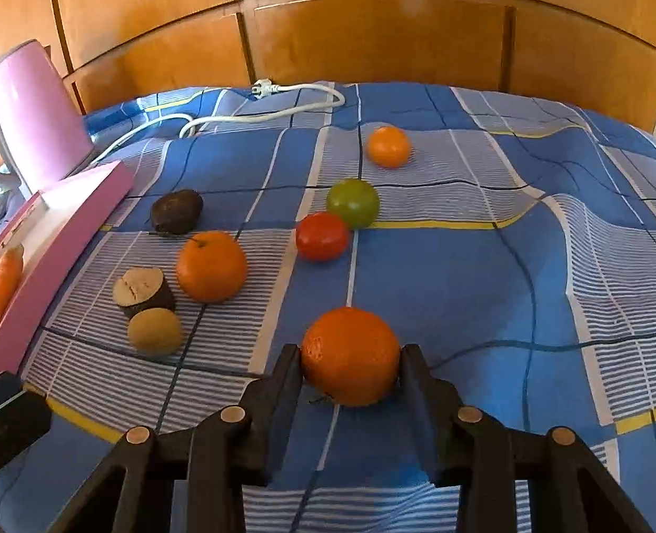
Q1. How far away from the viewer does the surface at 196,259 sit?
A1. 0.157 m

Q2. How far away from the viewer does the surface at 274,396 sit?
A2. 0.088 m

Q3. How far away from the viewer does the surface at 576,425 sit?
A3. 0.094 m

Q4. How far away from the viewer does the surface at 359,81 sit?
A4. 0.422 m

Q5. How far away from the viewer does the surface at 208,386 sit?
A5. 0.134 m

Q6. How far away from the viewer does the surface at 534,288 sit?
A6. 0.135 m

